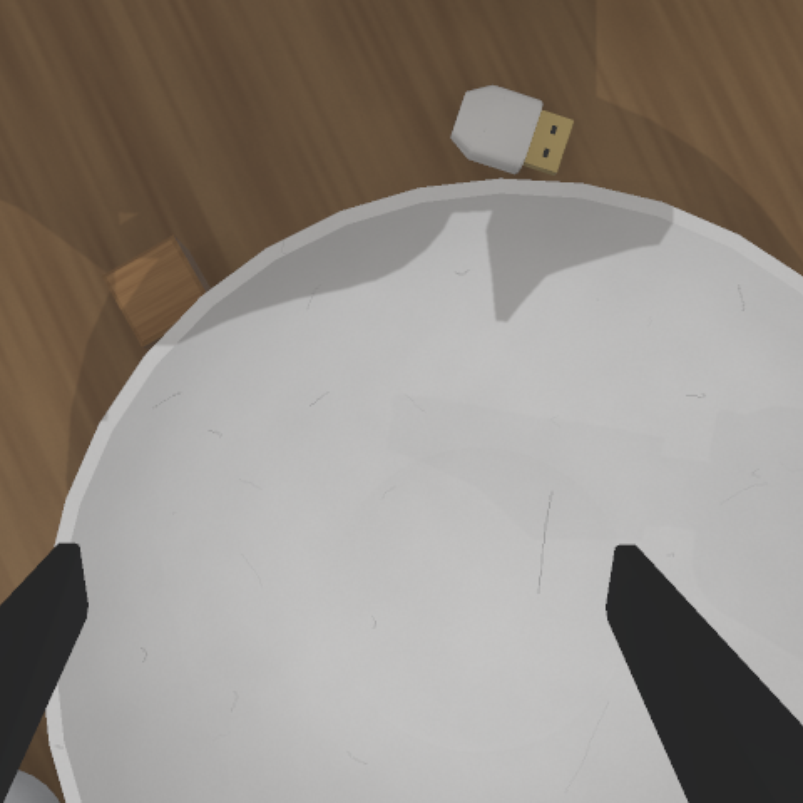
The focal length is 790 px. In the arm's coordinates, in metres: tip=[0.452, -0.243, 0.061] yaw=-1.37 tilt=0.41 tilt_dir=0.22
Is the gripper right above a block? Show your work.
Block: pixel (156, 288)
Where the gripper would land: (350, 509)
Gap right in the image ≈ -0.046 m
Gap up in the image ≈ 0.053 m
Image right, in the arm's axes = (cos(yaw), sin(yaw)) = (cos(-1.37), sin(-1.37)) = (0.199, -0.980)
Image up, in the arm's axes = (-sin(yaw), cos(yaw)) = (0.980, 0.199)
Move = gap right × image right + gap up × image up = -0.046 × (0.199, -0.980) + 0.053 × (0.980, 0.199) = (0.043, 0.056) m
New position = tip + move = (0.452, -0.243) + (0.043, 0.056) = (0.495, -0.187) m
Length of the move = √(0.043² + 0.056²) = 0.071 m
Lined up (within 0.02 m)? 0.071 ≥ 0.02, so no
